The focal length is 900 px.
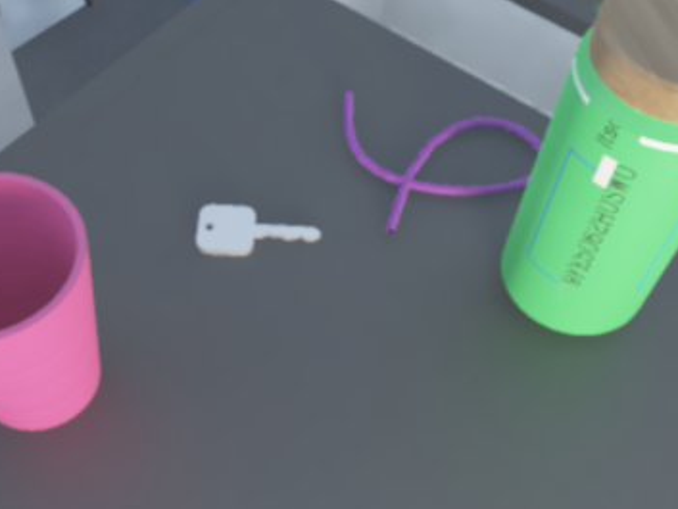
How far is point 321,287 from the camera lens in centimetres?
40.0

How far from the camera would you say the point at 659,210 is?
0.318 meters

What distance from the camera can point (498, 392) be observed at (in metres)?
0.374

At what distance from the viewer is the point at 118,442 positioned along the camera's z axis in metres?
0.352

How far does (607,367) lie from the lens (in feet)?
1.261

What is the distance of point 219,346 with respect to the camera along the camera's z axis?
38.0 centimetres

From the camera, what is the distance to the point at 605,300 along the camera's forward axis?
0.365m
